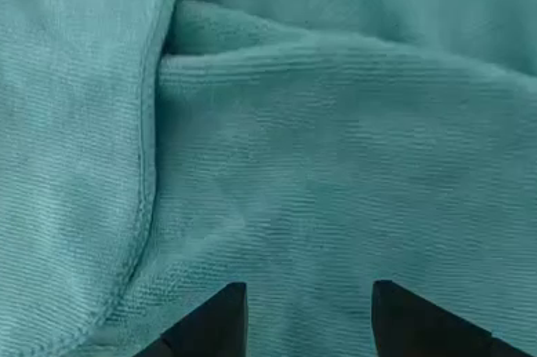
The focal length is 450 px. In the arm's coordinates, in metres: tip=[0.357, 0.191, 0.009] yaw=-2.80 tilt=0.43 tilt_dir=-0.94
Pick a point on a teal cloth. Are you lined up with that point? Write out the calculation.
Teal cloth: at (300, 134)
Going straight down, the gripper lands at: (317, 302)
Gap right in the picture: about -0.004 m
Gap up in the picture: about 0.045 m
Picture right, in the arm's axes = (cos(yaw), sin(yaw)) = (cos(-2.80), sin(-2.80)) = (-0.942, -0.335)
Picture up, in the arm's axes = (-sin(yaw), cos(yaw)) = (0.335, -0.942)
Move = gap right * picture right + gap up * picture up = -0.004 * (-0.942, -0.335) + 0.045 * (0.335, -0.942) = (0.019, -0.041) m
Goal = tip + move = (0.357, 0.191) + (0.019, -0.041) = (0.376, 0.150) m
Length of the move = sqrt(0.019^2 + (-0.041)^2) = 0.045 m
Lined up (within 0.02 m)? 0.045 >= 0.02, so no
